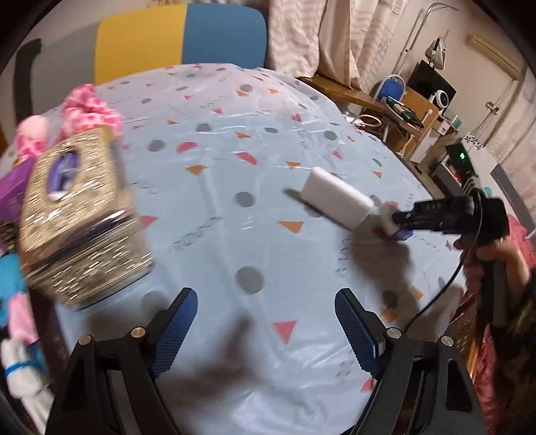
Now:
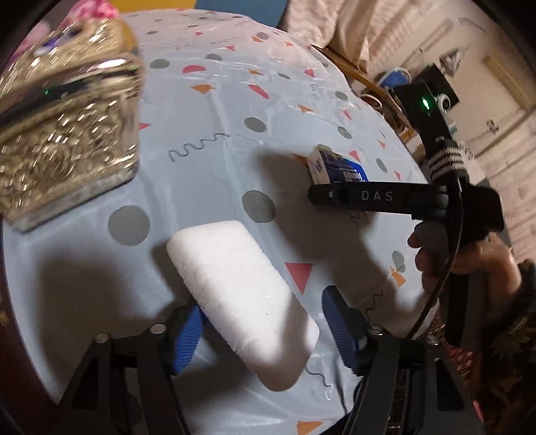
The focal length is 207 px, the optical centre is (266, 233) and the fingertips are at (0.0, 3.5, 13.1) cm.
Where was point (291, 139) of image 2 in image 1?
[279, 203]
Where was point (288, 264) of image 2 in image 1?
[275, 324]
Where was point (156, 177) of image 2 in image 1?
[169, 266]
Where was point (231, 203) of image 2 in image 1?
[225, 283]
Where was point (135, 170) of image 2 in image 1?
[152, 265]
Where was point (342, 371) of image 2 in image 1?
[327, 401]
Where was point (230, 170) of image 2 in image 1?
[224, 251]
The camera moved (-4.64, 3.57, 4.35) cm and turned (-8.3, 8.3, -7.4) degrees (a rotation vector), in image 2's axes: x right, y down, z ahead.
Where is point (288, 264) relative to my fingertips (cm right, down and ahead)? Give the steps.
Match in image 1: (275, 324)
Lens distortion: small
Without the rotation = (275, 324) rotated by (8.3, -8.3, 7.4) degrees = (236, 289)
Shift in x = 236 − 288 = -52 px
Pixels from centre = 236 − 266 = -30 px
Depth = (focal length × move right − pixels from centre × move ahead) / shift = (207 × (-4.64) − (-30) × 4.35) / (-52) = (-960.48 − (-130.5)) / (-52) = -829.98 / (-52) = 16.0 cm
Right of the camera = (x − centre x) × depth / focal length = (288 − 266) × 16.0 / 207 = 1.7 cm
Down from the camera = (y − centre y) × depth / focal length = (264 − 233) × 16.0 / 207 = 2.4 cm
From the fingertips = (right, down, depth) − fingertips = (1.7, 2.4, 16.0) − (0.0, 3.5, 13.1) = (1.7, -1.1, 2.9) cm
Between the fingers? no
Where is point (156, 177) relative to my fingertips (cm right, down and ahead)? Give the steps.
Match in image 1: (169, 266)
Lens distortion: too large to triangulate
Estimated depth ≈ 14.0 cm
Right of the camera ≈ -8.5 cm
Down from the camera ≈ -4.4 cm
From the fingertips = (right, down, depth) − fingertips = (-8.5, -4.4, 14.0) − (0.0, 3.5, 13.1) = (-8.5, -7.9, 0.9) cm
Between the fingers? no
